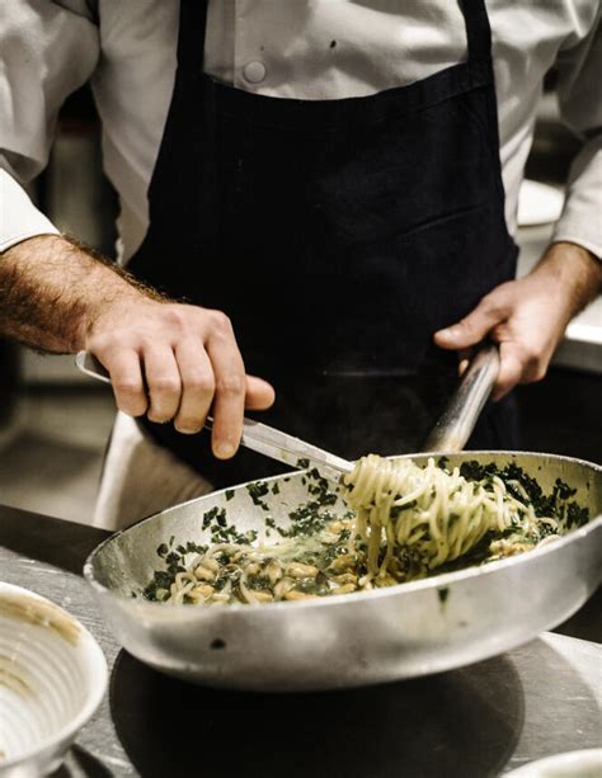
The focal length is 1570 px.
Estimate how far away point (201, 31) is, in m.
1.164
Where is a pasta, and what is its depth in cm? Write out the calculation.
Position in the image: (372, 534)
Edge pixels: (144, 592), (570, 493)
Size in the image = sqrt((570 - 144)^2 + (592 - 493)^2) = 437 px
Real size ≈ 26.2 cm
Depth = focal length * real size / size in the image = 1570 * 26.2 / 437 = 94.1 cm
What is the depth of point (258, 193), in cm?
118.4
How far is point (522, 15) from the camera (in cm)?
121.1
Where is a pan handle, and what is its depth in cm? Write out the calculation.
Position in the image: (466, 402)
Edge pixels: (441, 451), (497, 345)
Size in the image = sqrt((497 - 441)^2 + (451 - 345)^2) = 120 px
Real size ≈ 8.2 cm
Depth = focal length * real size / size in the image = 1570 * 8.2 / 120 = 107.3 cm
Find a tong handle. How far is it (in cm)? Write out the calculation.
Position in the image: (253, 433)
Edge pixels: (75, 359), (349, 471)
Size in the image = sqrt((349 - 75)^2 + (471 - 359)^2) = 296 px
Real size ≈ 17.8 cm
Depth = focal length * real size / size in the image = 1570 * 17.8 / 296 = 94.4 cm
